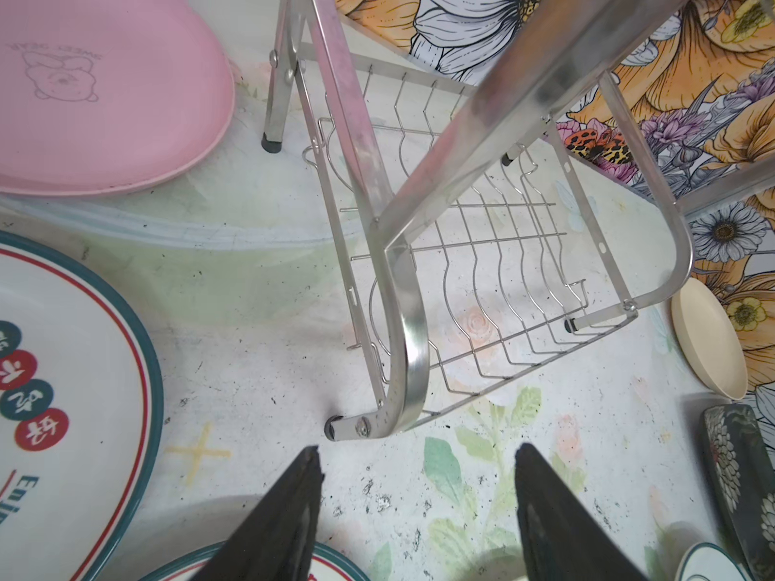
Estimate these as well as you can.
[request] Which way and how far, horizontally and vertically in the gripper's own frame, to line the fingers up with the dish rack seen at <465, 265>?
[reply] 5.3 cm right / 5.8 cm down
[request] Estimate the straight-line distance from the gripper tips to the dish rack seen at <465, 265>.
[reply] 27.3 cm
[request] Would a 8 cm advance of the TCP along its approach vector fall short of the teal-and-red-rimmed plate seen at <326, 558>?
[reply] No
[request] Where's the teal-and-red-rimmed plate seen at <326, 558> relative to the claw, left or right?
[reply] Left
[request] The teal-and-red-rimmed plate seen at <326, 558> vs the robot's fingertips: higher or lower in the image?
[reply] Lower
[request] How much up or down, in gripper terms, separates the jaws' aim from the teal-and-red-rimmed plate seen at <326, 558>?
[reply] 13.2 cm down
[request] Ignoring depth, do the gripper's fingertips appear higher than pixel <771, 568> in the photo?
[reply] Yes
